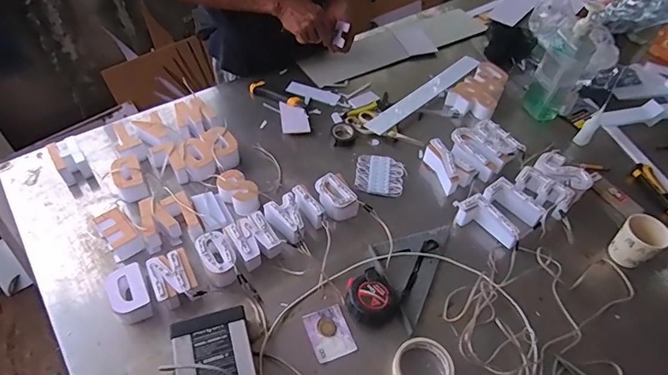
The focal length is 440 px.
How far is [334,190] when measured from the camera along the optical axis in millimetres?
863

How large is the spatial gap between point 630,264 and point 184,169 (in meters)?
0.88

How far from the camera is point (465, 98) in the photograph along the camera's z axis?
3.692ft

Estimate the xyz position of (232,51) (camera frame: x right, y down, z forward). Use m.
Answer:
(-0.265, -0.353, 1.150)

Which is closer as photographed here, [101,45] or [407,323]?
[407,323]

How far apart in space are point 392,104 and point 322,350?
633mm

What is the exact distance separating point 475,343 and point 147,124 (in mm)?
780

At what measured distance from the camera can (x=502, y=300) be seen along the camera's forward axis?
77.3cm

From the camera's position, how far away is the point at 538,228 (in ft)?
2.85

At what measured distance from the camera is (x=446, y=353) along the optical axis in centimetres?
70.2

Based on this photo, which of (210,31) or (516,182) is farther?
(210,31)

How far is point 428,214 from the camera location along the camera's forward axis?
0.89m

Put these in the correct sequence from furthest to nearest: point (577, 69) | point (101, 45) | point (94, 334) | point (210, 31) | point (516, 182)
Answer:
1. point (101, 45)
2. point (210, 31)
3. point (577, 69)
4. point (516, 182)
5. point (94, 334)

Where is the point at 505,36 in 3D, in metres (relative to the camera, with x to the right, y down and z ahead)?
(0.503, -0.443, 1.297)

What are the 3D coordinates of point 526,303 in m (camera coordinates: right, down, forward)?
(0.338, 0.204, 0.777)

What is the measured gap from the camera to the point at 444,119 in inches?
43.32

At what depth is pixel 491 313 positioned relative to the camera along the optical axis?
0.75 metres

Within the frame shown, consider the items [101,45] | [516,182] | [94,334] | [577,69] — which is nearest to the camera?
[94,334]

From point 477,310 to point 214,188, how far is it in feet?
1.79

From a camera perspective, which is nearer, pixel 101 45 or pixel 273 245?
pixel 273 245

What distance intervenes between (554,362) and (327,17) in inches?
34.03

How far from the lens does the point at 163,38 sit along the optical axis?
1.71 metres

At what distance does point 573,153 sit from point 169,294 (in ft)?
3.10
